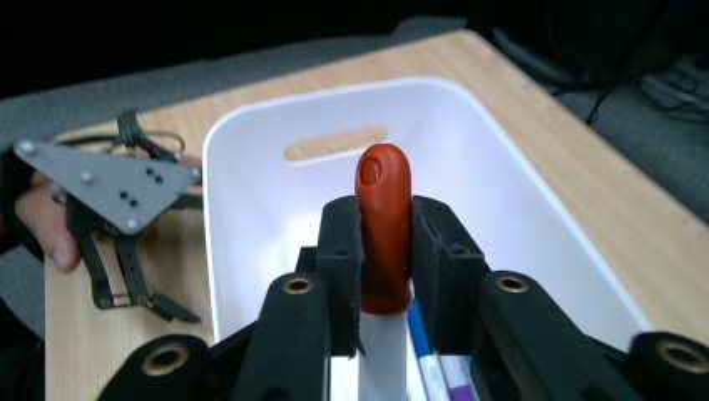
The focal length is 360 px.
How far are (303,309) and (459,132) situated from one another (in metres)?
0.231

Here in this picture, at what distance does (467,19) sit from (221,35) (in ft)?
3.443

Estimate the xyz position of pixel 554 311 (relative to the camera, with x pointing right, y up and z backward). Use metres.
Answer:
(0.034, -0.019, -0.062)

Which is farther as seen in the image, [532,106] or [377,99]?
[532,106]

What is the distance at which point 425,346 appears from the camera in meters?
0.273

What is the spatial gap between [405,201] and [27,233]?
0.362 meters

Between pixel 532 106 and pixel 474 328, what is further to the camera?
pixel 532 106

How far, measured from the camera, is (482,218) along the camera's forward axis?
26.9cm

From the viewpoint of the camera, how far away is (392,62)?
20.23 inches

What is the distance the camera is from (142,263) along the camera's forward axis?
0.328 metres

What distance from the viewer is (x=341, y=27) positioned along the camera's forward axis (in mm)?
1632

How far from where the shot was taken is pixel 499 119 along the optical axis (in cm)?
45.4

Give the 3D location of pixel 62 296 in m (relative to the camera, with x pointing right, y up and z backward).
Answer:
(-0.248, -0.082, -0.307)

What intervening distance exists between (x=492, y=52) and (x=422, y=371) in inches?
18.33

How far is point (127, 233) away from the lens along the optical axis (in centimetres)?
21.6

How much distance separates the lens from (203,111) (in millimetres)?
443
